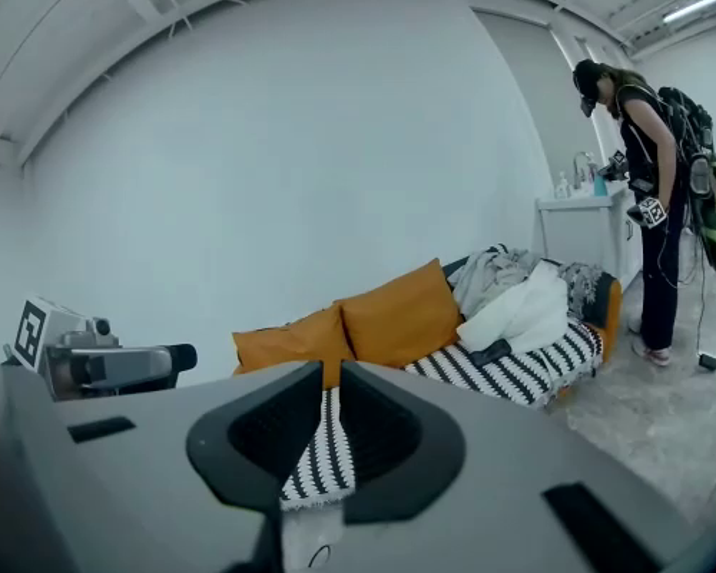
What is the depth value of point (287,390) (millimeters)? Return JSON.
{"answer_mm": 78}
In this picture, how far from the camera is point (436,264) (millimeters)? Return JSON.
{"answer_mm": 1003}
Tell me the distance from the viewpoint to point (520,292). Give it in millimeters. Return JSON.
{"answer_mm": 775}
